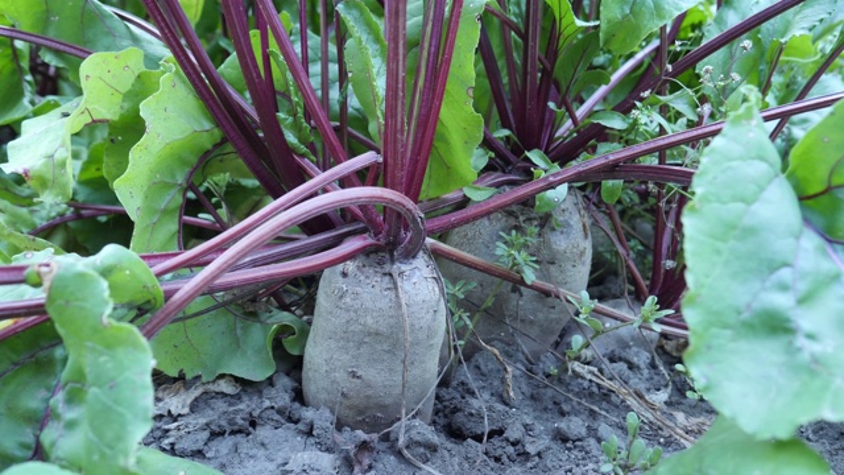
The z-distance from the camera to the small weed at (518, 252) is 106.7 centimeters.
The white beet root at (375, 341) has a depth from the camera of 95.2 centimeters.
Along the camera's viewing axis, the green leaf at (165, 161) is 99.4 centimeters out.
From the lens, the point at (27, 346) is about 86.6 centimeters away.
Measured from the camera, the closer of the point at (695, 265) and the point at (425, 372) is the point at (695, 265).
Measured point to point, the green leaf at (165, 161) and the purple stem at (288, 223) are 22.6 centimeters apart.
